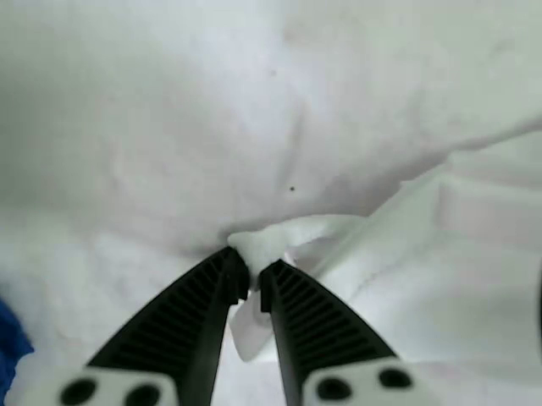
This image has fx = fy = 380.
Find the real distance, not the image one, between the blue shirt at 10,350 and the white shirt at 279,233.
Around 10.1 centimetres.
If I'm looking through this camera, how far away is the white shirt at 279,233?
Looks like 12.7 centimetres.
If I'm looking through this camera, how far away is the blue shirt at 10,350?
Roughly 13.1 centimetres from the viewpoint.
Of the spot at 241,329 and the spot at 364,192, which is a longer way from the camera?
The spot at 241,329 sits farther back.
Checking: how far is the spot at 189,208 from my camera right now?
About 11.4 centimetres from the camera.
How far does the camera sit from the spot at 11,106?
The camera is 9.6 centimetres from the spot at 11,106.
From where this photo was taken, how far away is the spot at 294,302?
Roughly 10.5 centimetres from the viewpoint.
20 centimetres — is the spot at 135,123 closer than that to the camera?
yep
